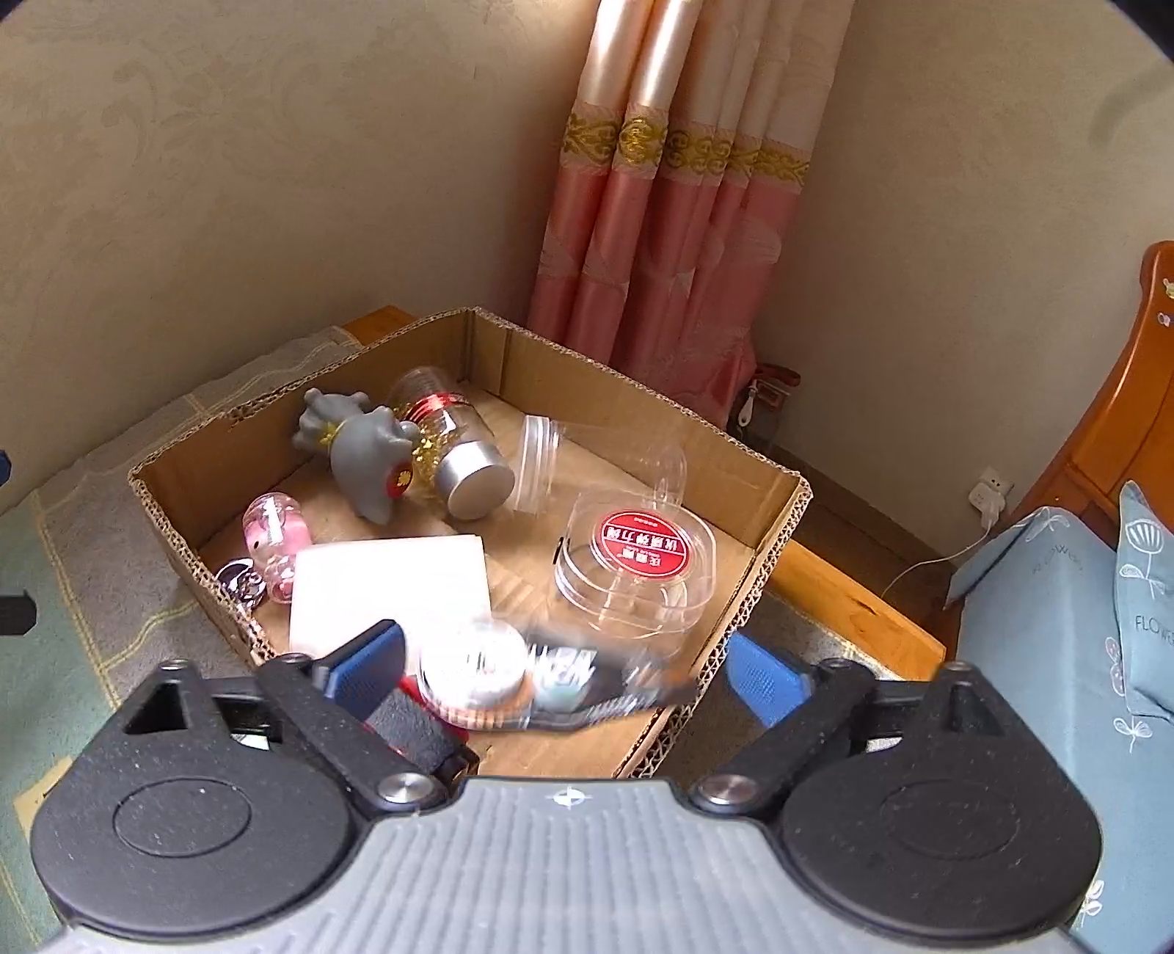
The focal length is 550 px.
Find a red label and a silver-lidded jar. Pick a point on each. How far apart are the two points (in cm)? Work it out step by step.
Red label: at (637, 541), depth ≈ 25.2 cm
Silver-lidded jar: at (458, 459), depth ≈ 27.2 cm
Offset in the image plane ≈ 9.6 cm
Depth offset = 27.2 - 25.2 = 2.0 cm
Distance = √(offset in the image plane² + depth offset²) = √(9.6² + 2.0²) = 9.8 cm
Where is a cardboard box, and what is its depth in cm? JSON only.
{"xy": [197, 485], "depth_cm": 23.5}
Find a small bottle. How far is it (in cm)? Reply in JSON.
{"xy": [275, 525], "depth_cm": 23.7}
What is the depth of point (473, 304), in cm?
62.4
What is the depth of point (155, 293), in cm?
29.4
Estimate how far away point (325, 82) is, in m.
0.30
